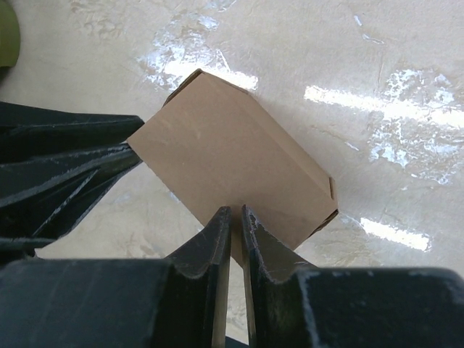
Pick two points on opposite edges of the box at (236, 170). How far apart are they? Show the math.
Physical size ≈ 10.9 cm
Edge pixels: (167, 99), (304, 240)
Apparent size = √((304 − 167)² + (240 − 99)²) = 197 px
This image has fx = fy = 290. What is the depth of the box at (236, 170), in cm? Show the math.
Depth = focal length × physical size / apparent size = 290 × 10.9 / 197 = 16.0 cm
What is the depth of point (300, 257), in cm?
8.1
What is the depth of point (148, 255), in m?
0.322
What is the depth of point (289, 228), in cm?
15.2
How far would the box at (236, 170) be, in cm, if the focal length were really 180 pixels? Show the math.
Depth = focal length × physical size / apparent size = 180 × 10.9 / 197 = 10.0 cm
